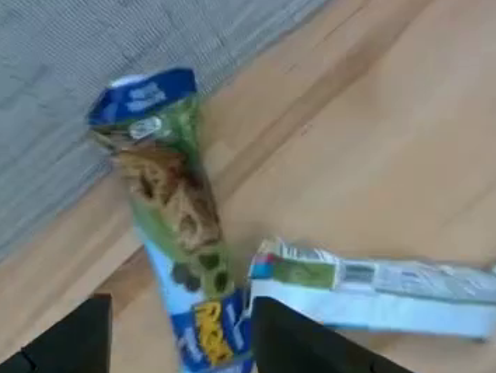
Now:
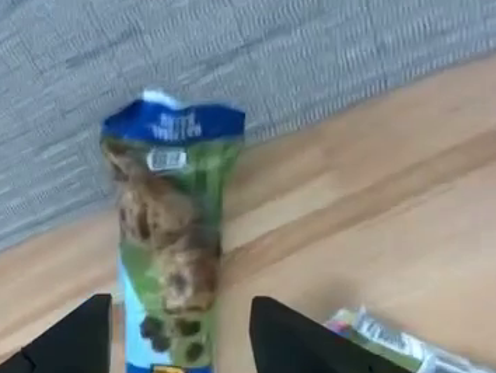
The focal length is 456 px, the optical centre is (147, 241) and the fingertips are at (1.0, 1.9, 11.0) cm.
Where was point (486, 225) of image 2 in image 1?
[340, 150]
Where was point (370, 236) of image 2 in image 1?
[266, 180]
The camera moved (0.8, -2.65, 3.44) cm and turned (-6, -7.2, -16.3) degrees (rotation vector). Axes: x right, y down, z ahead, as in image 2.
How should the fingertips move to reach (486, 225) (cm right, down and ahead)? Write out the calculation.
Same point in image 1: (340, 150)
Lens distortion: small
Corrected for the turn = (340, 150) rotated by (6, 7.2, 16.3) degrees = (443, 164)
Parallax in y = 164 - 225 = -61 px
Pixels from centre = 164 - 241 = -77 px
Depth = (focal length * move down - pixels from centre * move ahead) / parallax = (456 * (-2.65) - (-77) * 3.44) / (-61) = (-1208.4 - (-264.88)) / (-61) = -943.52 / (-61) = 15.5 cm
Right of the camera ~ 11.7 cm
Down from the camera ~ -0.6 cm
From the fingertips = (right, down, depth) - fingertips = (11.7, -0.6, 15.5) - (1.0, 1.9, 11.0) = (10.7, -2.5, 4.5) cm
Between the fingers? no
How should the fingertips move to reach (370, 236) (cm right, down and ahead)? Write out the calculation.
Same point in image 1: (266, 180)
Lens distortion: small
Corrected for the turn = (266, 180) rotated by (6, 7.2, 16.3) degrees = (352, 174)
Parallax in y = 174 - 236 = -62 px
Pixels from centre = 174 - 241 = -67 px
Depth = (focal length * move down - pixels from centre * move ahead) / parallax = (456 * (-2.65) - (-67) * 3.44) / (-62) = (-1208.4 - (-230.48)) / (-62) = -977.92 / (-62) = 15.8 cm
Right of the camera = (x - centre x) * depth / focal length = (370 - 147) * 15.8 / 456 = 7.7 cm
Down from the camera = (y - centre y) * depth / focal length = (236 - 241) * 15.8 / 456 = -0.2 cm
From the fingertips = (right, down, depth) - fingertips = (7.7, -0.2, 15.8) - (1.0, 1.9, 11.0) = (6.7, -2.1, 4.8) cm
Between the fingers? no
